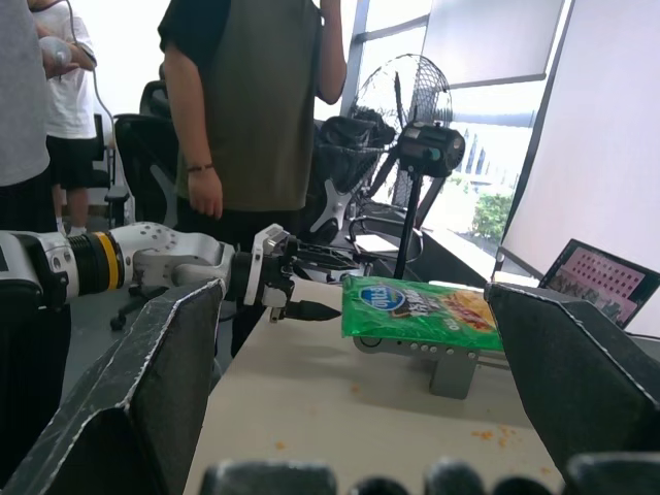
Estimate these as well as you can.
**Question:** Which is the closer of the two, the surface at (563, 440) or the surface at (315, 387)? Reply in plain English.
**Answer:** The surface at (563, 440) sits closer.

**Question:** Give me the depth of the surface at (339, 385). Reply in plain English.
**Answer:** 0.432 metres.

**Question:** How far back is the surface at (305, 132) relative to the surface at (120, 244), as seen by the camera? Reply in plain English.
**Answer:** 0.636 metres behind.

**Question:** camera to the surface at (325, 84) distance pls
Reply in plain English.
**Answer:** The surface at (325, 84) sits about 1.016 metres away.

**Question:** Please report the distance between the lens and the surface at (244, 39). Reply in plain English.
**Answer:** The depth is 0.910 metres.

